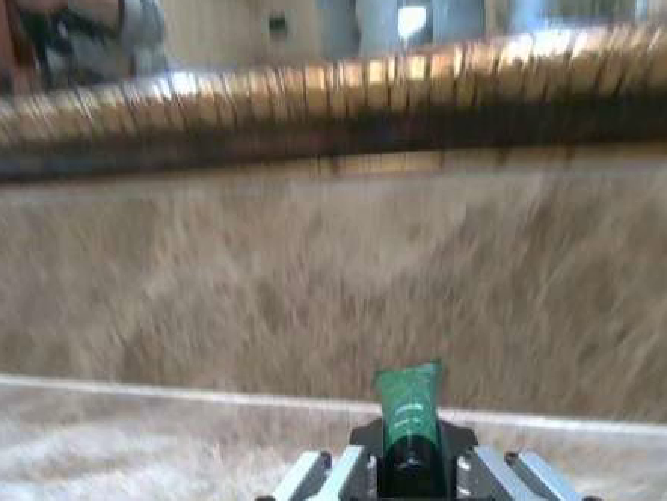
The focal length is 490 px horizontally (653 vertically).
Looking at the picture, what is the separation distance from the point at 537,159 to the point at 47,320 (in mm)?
395

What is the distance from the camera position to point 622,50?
0.240 meters

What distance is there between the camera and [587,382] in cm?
28.2

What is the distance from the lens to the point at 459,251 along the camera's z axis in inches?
11.30

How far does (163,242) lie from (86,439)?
115mm

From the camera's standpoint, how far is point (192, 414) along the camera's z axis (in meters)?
0.358

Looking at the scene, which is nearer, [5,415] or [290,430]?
[290,430]

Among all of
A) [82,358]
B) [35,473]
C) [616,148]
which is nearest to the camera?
[616,148]

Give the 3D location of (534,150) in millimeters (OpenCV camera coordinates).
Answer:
(116, -43, 274)

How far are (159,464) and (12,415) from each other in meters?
0.165

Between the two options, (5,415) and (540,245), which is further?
(5,415)

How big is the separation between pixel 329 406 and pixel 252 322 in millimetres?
69

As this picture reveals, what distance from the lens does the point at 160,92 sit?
346mm

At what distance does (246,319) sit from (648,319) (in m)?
0.254

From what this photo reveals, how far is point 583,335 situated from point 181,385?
284 mm

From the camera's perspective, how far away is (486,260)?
0.938 ft

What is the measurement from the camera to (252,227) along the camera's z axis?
33.6cm

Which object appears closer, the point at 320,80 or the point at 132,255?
the point at 320,80

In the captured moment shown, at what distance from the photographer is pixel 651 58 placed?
23.8 centimetres

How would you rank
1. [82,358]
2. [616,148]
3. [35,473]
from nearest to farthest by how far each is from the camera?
[616,148]
[35,473]
[82,358]

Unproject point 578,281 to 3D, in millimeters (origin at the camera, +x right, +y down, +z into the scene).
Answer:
(145, 14, 278)

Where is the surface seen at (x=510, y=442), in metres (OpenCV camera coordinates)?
(0.107, 0.087, 0.284)

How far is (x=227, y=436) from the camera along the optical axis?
1.076ft
